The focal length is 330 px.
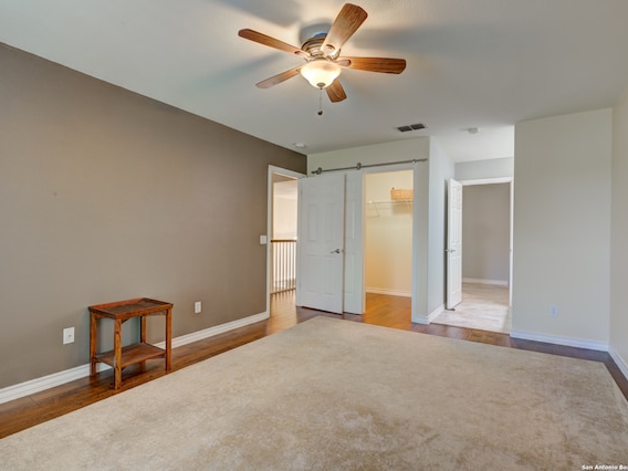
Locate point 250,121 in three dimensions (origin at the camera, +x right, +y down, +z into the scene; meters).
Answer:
(-0.75, -1.35, 3.91)

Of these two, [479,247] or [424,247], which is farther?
[479,247]

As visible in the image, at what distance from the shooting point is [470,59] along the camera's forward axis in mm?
2454

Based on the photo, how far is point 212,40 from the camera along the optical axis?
2.30 m

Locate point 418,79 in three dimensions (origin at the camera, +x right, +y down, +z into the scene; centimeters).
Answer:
(90, -134, 279)

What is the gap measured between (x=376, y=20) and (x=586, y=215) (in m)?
3.09

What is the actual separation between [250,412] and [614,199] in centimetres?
392

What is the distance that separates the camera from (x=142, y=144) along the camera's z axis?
129 inches

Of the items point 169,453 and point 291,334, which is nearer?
point 169,453

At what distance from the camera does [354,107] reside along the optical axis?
345 cm

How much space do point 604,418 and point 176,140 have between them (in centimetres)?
429

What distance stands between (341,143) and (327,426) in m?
3.78

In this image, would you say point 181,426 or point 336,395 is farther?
point 336,395

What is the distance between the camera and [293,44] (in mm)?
2351

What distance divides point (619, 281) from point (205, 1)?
411cm

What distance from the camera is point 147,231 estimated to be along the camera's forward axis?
10.9 ft

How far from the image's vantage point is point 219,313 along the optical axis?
13.3ft

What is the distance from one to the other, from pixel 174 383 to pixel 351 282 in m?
2.97

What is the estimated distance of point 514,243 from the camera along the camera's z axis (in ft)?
12.6

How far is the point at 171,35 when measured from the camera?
2265mm

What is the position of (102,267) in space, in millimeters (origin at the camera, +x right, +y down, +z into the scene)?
(-1878, 281, 2973)

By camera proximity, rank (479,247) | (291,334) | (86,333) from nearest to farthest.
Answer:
(86,333) → (291,334) → (479,247)

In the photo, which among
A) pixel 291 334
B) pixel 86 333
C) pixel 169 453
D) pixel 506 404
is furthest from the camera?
pixel 291 334
